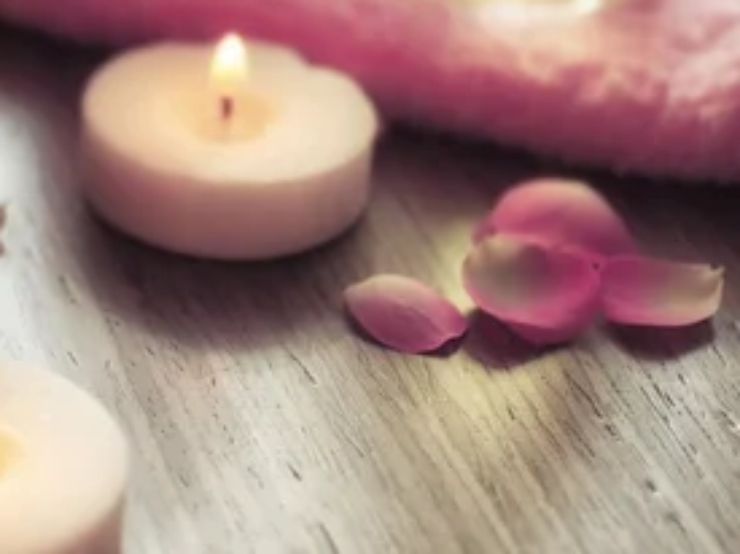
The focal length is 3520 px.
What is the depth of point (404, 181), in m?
0.495
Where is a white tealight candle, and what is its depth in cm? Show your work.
Position in the image: (227, 149)
Edges: (84, 135), (370, 162)
Size in the image = sqrt((370 - 84)^2 + (162 - 135)^2) = 287 px
Real size: about 3.9 cm
Depth = focal length * real size / size in the image = 3520 * 3.9 / 287 = 47.8 cm
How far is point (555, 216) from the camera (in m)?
0.478
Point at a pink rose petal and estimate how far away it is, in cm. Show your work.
Position in the image: (561, 219)
Edges: (493, 208), (631, 235)
Size in the image = sqrt((631 - 493)^2 + (235 - 208)^2) = 141 px
Real size: about 1.9 cm
Depth = focal length * real size / size in the image = 3520 * 1.9 / 141 = 47.4 cm
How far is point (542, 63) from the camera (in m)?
0.496
